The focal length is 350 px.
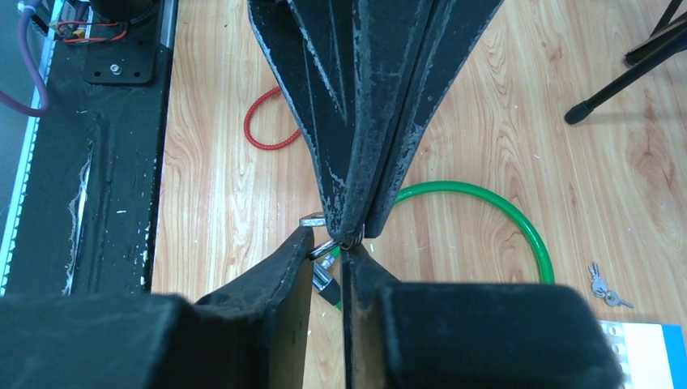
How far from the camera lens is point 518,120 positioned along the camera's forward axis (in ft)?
1.328

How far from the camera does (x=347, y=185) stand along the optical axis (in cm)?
9.1

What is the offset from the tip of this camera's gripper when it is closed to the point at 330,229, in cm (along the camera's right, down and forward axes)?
(0.3, -0.7, -4.2)

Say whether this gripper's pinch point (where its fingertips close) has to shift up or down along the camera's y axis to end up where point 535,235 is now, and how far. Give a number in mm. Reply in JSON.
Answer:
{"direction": "down", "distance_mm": 26}

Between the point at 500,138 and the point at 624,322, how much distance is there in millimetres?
226

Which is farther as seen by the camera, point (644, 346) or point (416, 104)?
point (644, 346)

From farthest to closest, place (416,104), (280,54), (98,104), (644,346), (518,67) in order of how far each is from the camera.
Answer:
(518,67) > (98,104) > (644,346) > (280,54) > (416,104)

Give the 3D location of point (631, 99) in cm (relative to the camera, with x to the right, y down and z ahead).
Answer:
(36.1, -11.6, 42.6)

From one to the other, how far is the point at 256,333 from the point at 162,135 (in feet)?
1.211

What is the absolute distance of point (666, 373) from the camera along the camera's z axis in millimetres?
312

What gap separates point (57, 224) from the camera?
328 mm

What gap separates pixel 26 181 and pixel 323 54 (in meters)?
0.392

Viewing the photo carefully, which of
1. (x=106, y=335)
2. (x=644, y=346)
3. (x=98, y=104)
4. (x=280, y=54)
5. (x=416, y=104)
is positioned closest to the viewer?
(x=106, y=335)

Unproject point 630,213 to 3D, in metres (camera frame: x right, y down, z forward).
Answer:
(0.326, 0.023, 0.386)

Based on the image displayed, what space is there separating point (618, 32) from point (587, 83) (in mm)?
98

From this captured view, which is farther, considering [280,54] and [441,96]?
[280,54]

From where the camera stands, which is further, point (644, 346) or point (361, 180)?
point (644, 346)

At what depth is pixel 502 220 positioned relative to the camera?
371mm

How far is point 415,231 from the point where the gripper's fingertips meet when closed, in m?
0.227

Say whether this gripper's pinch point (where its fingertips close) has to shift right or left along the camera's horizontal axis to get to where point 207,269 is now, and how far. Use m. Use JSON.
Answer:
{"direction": "left", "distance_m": 0.121}

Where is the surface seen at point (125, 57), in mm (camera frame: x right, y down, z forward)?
(-233, -147, 373)

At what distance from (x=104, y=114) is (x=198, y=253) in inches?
7.07

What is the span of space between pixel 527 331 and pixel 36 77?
1.609 feet

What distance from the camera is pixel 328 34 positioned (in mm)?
88

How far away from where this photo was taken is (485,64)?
1.383 ft

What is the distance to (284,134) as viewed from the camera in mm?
375

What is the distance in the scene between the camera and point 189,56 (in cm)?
39.0
